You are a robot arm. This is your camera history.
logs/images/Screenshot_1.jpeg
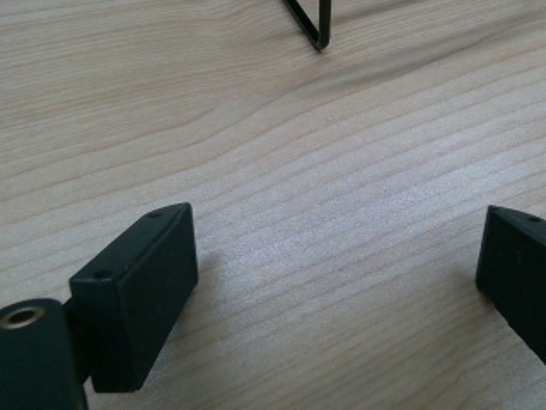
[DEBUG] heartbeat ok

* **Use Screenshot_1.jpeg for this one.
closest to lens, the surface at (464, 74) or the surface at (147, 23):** The surface at (464, 74).
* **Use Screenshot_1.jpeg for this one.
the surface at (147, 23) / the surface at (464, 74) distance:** 13.1 cm.
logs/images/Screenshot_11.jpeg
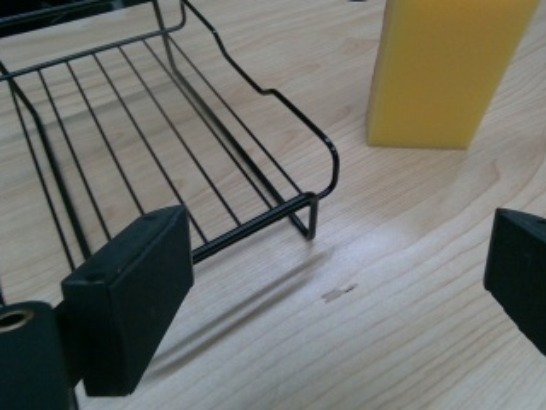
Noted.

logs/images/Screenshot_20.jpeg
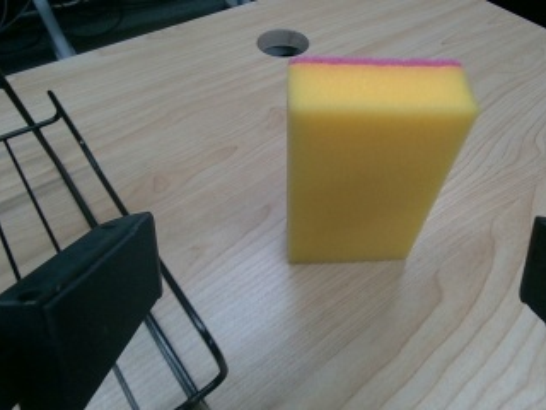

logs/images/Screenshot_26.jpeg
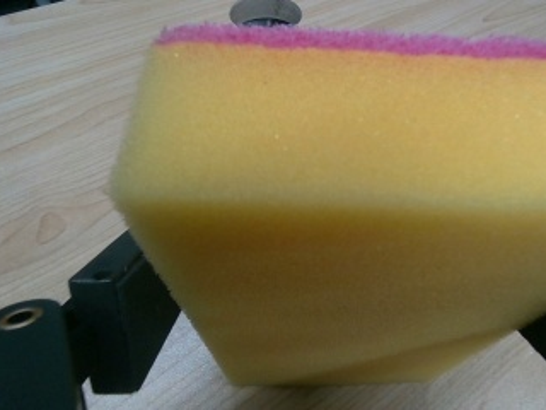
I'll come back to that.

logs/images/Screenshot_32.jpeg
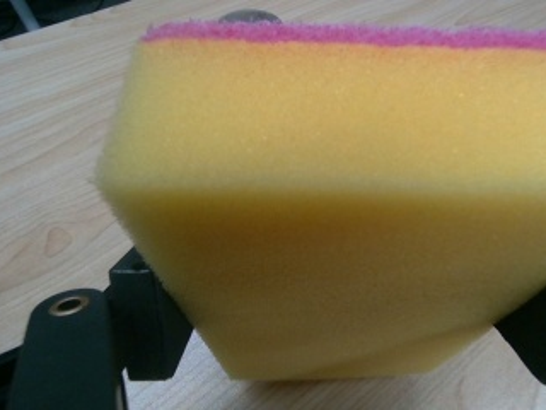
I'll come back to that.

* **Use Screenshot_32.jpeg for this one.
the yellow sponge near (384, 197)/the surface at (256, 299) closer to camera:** The yellow sponge near (384, 197).
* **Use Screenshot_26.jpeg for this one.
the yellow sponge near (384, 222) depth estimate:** 4.2 cm.
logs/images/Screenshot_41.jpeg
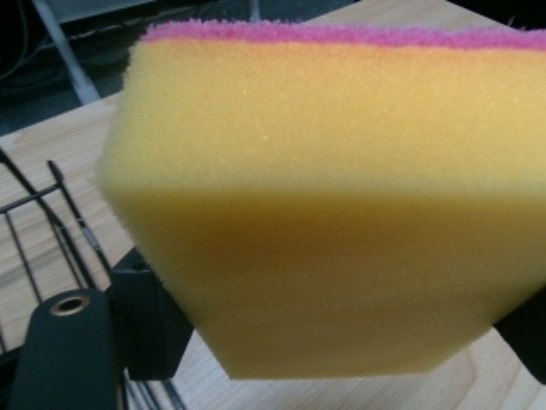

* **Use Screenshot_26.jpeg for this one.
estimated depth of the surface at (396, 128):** 3.9 cm.
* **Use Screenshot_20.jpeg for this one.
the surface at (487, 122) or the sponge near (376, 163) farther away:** The surface at (487, 122).
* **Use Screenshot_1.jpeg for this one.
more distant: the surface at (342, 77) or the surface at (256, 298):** The surface at (342, 77).
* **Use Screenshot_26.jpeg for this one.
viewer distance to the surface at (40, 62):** 22.6 cm.
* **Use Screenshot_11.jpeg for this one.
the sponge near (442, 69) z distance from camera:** 19.7 cm.
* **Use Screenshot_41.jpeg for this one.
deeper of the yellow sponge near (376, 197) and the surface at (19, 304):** The surface at (19, 304).
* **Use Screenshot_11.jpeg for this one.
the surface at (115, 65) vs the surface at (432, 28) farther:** The surface at (115, 65).
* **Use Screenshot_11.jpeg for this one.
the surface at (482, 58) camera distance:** 19.0 cm.
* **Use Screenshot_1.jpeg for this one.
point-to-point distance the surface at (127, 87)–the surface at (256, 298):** 9.4 cm.
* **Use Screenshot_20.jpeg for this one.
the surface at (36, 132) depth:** 23.6 cm.
